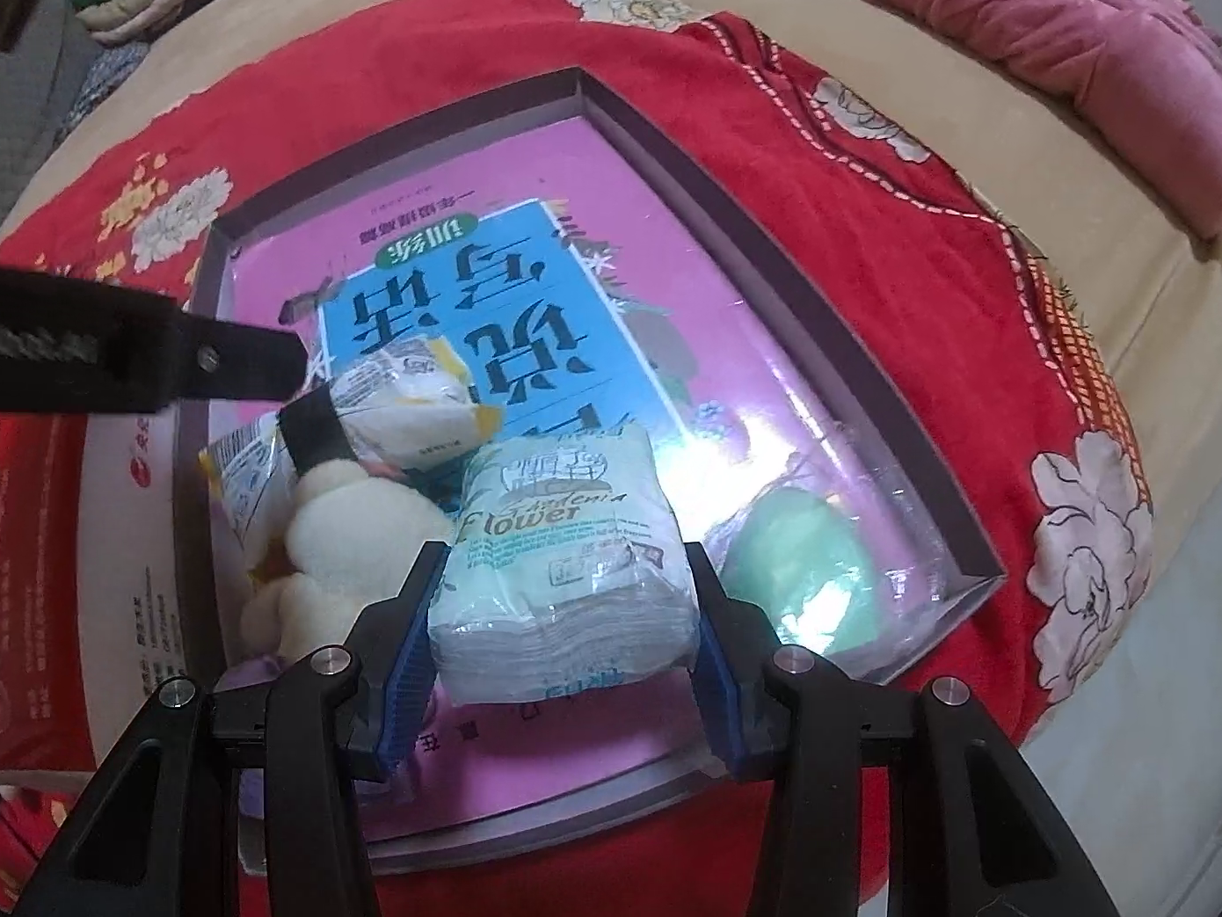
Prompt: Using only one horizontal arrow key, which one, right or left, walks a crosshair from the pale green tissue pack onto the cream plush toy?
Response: left

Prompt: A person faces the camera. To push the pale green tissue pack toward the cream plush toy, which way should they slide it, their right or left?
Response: right

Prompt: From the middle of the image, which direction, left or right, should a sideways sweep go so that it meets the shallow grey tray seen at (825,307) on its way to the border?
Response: right

